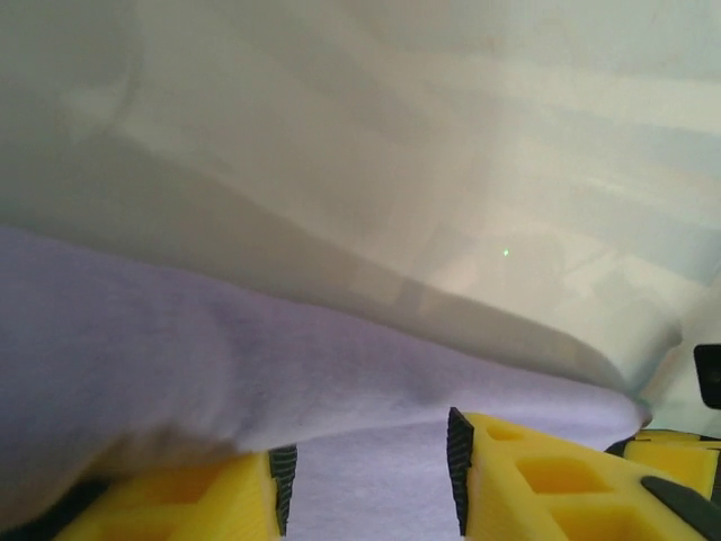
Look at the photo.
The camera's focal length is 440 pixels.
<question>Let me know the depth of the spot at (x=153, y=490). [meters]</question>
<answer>about 0.063 meters</answer>
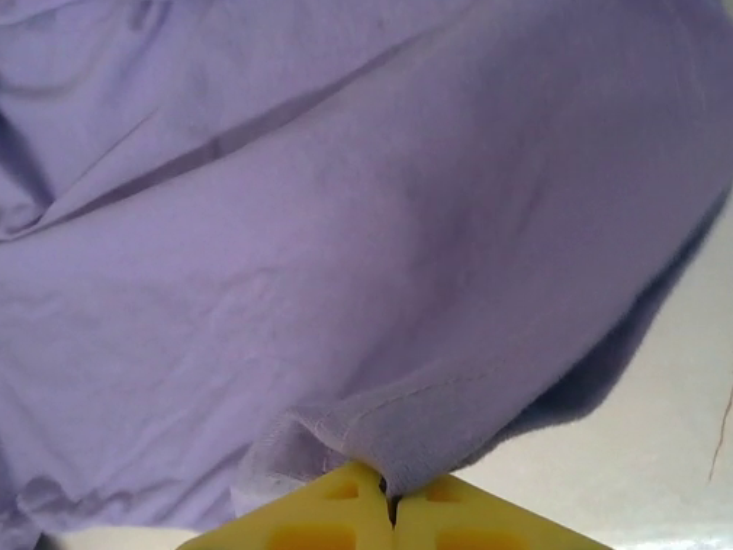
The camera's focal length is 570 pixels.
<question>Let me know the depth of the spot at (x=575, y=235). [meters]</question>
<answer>about 0.181 meters</answer>
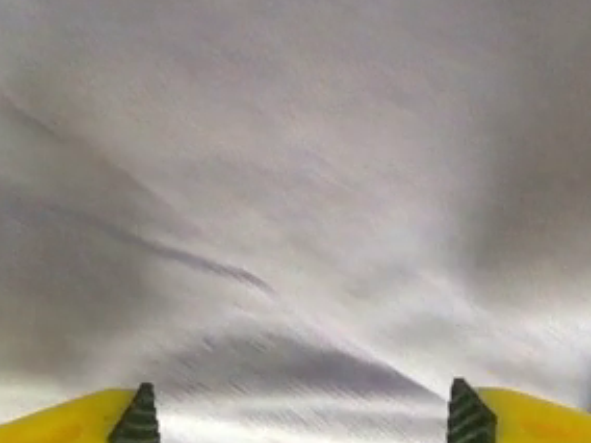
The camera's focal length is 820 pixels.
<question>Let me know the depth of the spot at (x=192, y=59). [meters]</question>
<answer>about 0.085 meters</answer>
